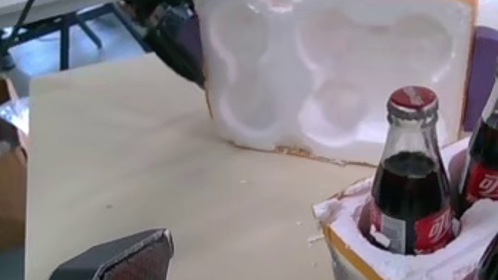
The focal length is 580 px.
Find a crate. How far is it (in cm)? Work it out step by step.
Location: (327, 67)
Edge pixels: (203, 39), (465, 77)
Apparent span = √((465 − 203)² + (77 − 39)²) = 265 px
Physical span ≈ 24.1 cm
Distance from the camera = focal length × physical span ÷ apparent span = 580 × 24.1 ÷ 265 = 52.7 cm
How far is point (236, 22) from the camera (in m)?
0.524
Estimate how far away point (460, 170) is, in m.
0.416
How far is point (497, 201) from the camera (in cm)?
37.8
